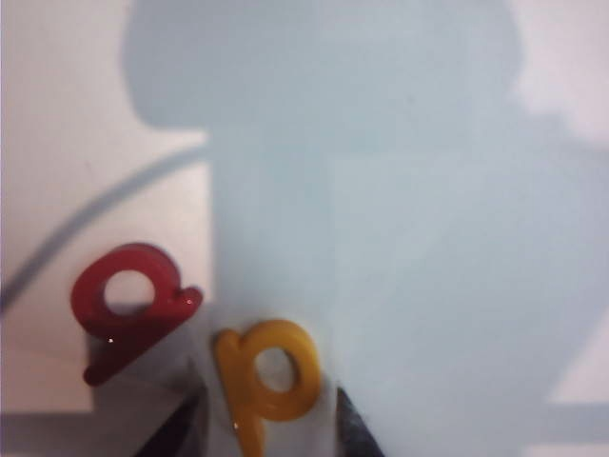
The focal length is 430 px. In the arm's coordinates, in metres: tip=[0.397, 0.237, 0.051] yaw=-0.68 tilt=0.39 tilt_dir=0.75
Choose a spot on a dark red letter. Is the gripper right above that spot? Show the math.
Dark red letter: pixel (133, 304)
Where the gripper would land: (271, 375)
Error right in the picture ≈ -0.031 m
Error up in the picture ≈ 0.018 m
Picture right, in the arm's axes = (cos(yaw), sin(yaw)) = (cos(-0.68), sin(-0.68)) = (0.778, -0.629)
Picture up, in the arm's axes = (-sin(yaw), cos(yaw)) = (0.629, 0.778)
Move = error right × picture right + error up × picture up = -0.031 × (0.778, -0.629) + 0.018 × (0.629, 0.778) = (-0.013, 0.034) m
Goal = tip + move = (0.397, 0.237) + (-0.013, 0.034) = (0.384, 0.271) m
Length of the move = √((-0.013)² + 0.034²) = 0.036 m
Lined up (within 0.02 m)? 0.036 ≥ 0.02, so no
